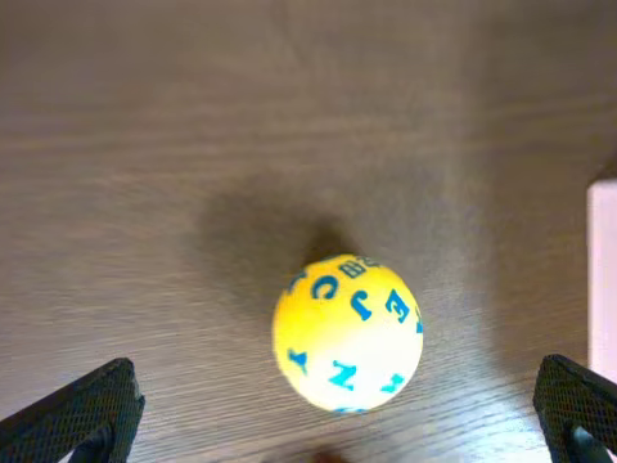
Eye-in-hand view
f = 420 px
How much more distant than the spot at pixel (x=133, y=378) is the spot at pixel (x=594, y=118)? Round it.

5 inches.

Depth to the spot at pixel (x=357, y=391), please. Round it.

6 inches.

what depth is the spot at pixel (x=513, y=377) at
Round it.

9 inches.

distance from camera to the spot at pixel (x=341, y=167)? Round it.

8 inches.

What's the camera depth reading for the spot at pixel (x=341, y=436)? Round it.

9 inches.

